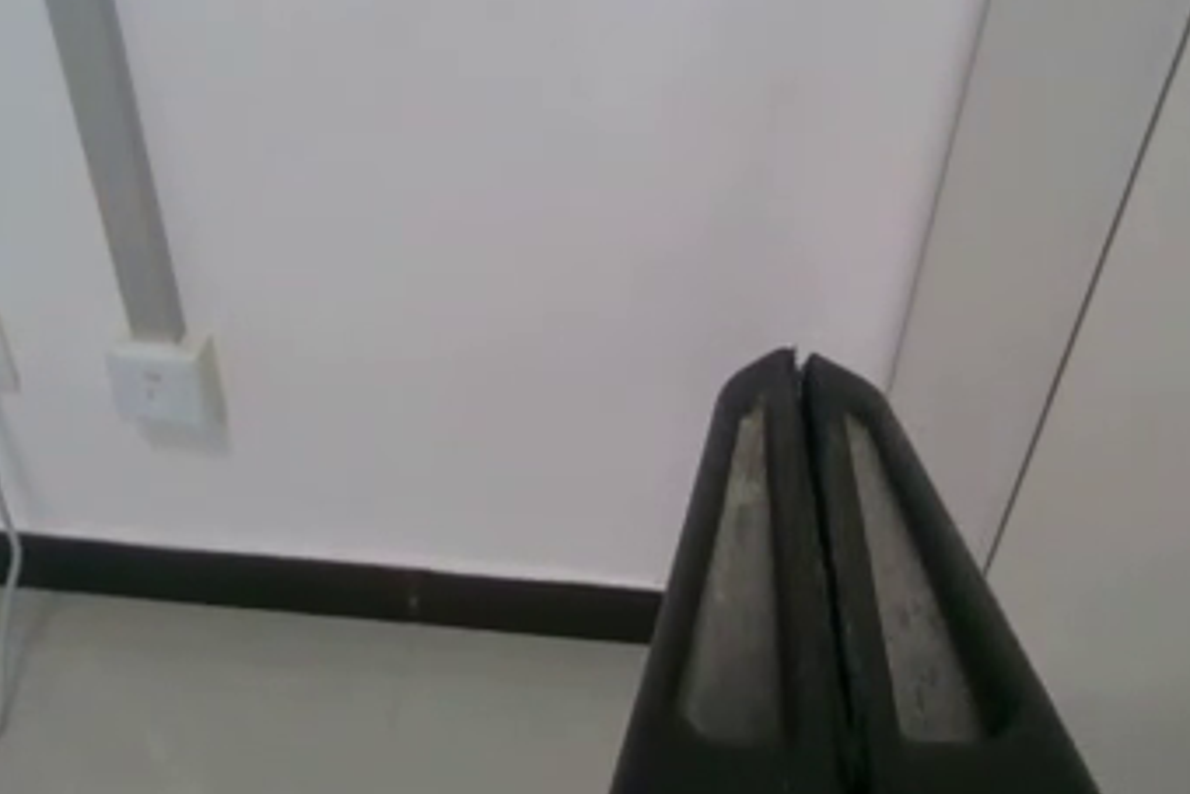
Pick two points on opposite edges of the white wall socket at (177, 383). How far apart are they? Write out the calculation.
True size: about 6.8 cm
Edge pixels: (113, 383), (215, 383)
Apparent size = 215 - 113 = 102 px
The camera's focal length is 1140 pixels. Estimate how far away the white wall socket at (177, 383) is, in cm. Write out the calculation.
Depth = focal length * true size / apparent size = 1140 * 6.8 / 102 = 76.0 cm
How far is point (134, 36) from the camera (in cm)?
63.3
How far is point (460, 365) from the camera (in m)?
0.769
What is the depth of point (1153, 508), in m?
0.522
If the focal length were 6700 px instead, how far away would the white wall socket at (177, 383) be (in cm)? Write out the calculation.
Depth = focal length * true size / apparent size = 6700 * 6.8 / 102 = 446.7 cm
